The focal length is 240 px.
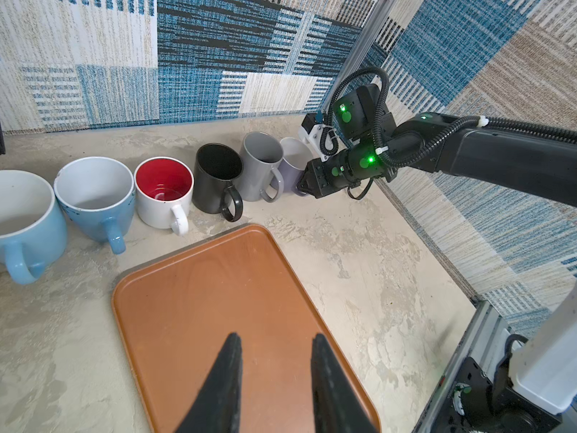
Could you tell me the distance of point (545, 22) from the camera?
1.522 feet

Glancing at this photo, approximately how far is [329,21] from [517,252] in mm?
705

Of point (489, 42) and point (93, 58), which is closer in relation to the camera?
point (93, 58)

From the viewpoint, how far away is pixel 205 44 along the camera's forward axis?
0.484m

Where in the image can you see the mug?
(291,161)

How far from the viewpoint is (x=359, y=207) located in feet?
2.165

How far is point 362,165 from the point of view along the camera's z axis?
1.257 ft

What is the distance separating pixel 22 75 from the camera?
36.0 cm

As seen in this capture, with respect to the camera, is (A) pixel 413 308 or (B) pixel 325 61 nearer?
(A) pixel 413 308

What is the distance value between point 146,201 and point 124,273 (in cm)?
10.5

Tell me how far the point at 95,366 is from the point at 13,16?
1.463 feet

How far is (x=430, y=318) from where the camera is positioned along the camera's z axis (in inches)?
21.92

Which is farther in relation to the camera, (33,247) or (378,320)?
(378,320)

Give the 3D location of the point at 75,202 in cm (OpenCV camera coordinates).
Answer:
(-28.8, -1.8, 32.1)

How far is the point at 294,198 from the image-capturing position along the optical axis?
0.576 m

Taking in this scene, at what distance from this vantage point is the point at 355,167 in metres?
0.395

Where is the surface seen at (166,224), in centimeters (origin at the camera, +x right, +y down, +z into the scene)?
(-20.1, 1.1, 39.5)

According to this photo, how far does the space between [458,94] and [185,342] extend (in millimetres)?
756
